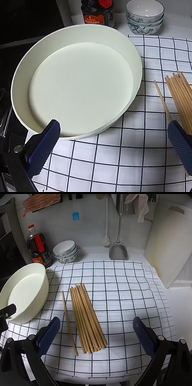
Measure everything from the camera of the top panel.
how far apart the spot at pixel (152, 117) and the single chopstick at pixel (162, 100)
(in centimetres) ~4.8 cm.
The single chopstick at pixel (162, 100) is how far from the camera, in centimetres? ~27.5 cm.
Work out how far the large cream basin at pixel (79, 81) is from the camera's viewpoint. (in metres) ~0.306 m.
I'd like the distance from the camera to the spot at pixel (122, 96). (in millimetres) ~274 mm.
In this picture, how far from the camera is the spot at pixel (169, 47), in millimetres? ~328 mm.
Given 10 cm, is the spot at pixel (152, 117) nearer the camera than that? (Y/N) N.
